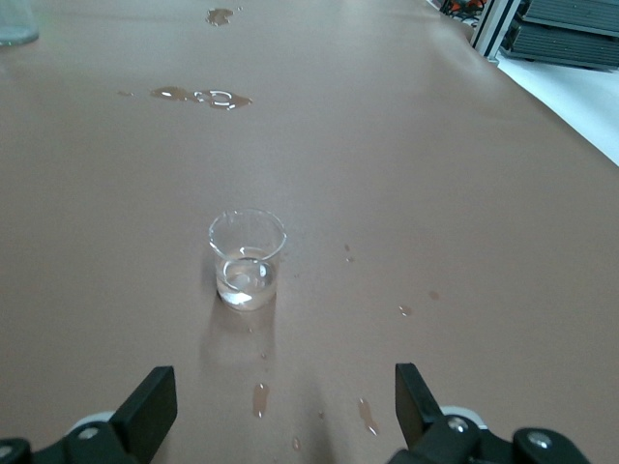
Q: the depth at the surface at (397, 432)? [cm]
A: Estimated at 22.9 cm.
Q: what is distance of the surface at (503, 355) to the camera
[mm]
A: About 275 mm from the camera.
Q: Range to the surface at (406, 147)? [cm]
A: It's about 45.3 cm away.
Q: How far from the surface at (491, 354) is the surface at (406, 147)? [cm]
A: About 26.4 cm.
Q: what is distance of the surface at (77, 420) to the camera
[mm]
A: It's roughly 212 mm from the lens.
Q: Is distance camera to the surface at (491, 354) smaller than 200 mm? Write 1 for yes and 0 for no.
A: 0
